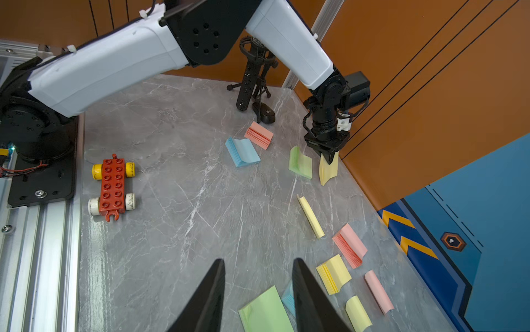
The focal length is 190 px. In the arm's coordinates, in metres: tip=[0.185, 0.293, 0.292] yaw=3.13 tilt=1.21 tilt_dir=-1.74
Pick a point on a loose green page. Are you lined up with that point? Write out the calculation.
Loose green page: pixel (267, 312)
Going straight down, the gripper lands at: (193, 312)
Error right in the picture ≈ 0.122 m
Error up in the picture ≈ 0.003 m
Picture right, in the arm's axes = (cos(yaw), sin(yaw)) = (cos(3.13), sin(3.13)) = (-1.000, 0.012)
Picture up, in the arm's axes = (-sin(yaw), cos(yaw)) = (-0.012, -1.000)
Move = error right × picture right + error up × picture up = 0.122 × (-1.000, 0.012) + 0.003 × (-0.012, -1.000) = (-0.122, -0.002) m
New position = tip + move = (0.185, 0.293) + (-0.122, -0.002) = (0.063, 0.291) m
Length of the move = √((-0.122)² + (-0.002)²) = 0.122 m
Lined up (within 0.02 m)? 0.122 ≥ 0.02, so no
